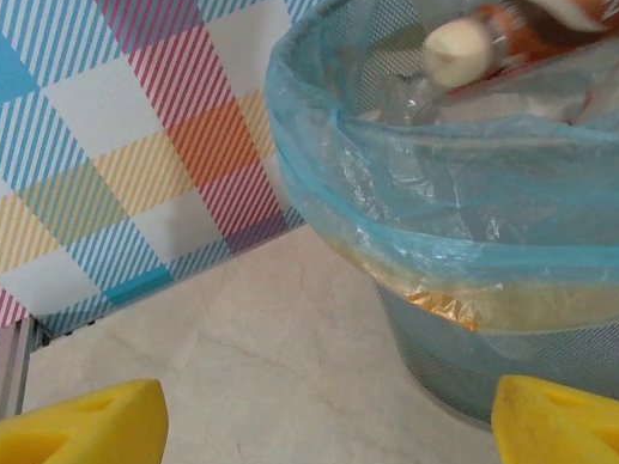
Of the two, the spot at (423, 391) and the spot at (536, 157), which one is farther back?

Probably the spot at (423, 391).

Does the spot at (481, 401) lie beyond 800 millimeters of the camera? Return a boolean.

false

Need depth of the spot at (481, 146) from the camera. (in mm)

Roughly 159 millimeters.

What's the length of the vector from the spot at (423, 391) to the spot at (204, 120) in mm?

approx 370 millimeters

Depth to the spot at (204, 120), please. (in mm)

Approximately 539 millimeters.

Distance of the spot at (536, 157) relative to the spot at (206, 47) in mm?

Around 424 millimeters, point to point.

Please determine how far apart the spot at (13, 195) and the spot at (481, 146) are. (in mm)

522 millimeters or so.

